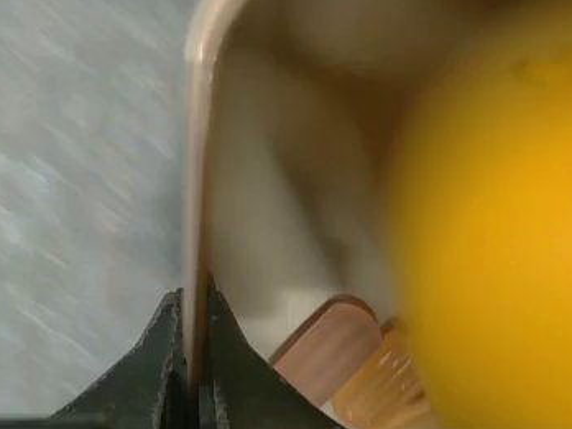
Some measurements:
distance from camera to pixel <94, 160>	25.0 centimetres
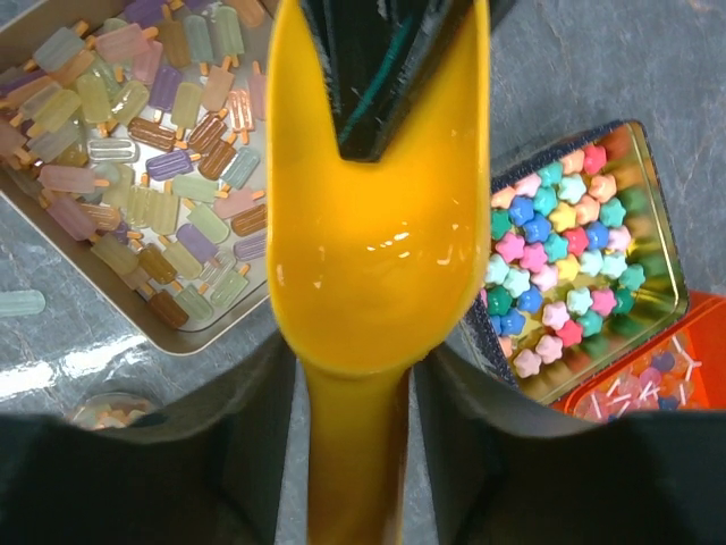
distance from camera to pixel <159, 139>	28.2 centimetres
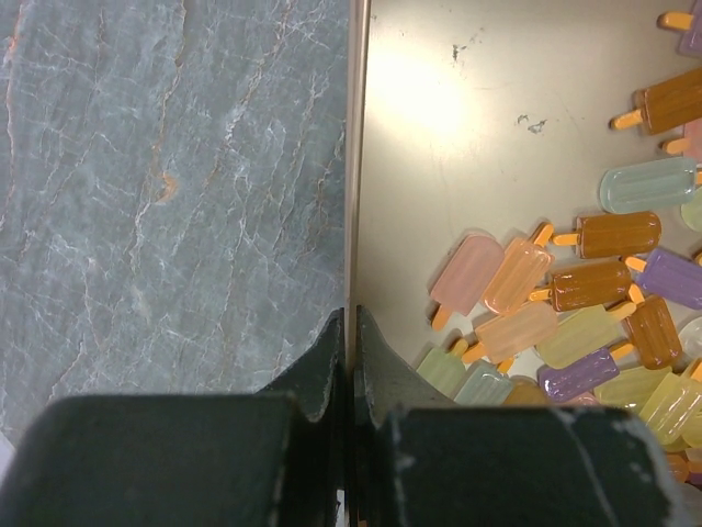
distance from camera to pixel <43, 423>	3.4 centimetres
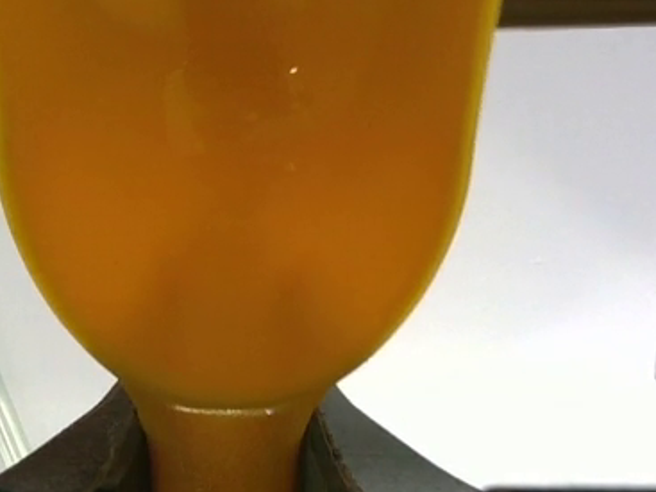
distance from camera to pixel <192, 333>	8.5 centimetres
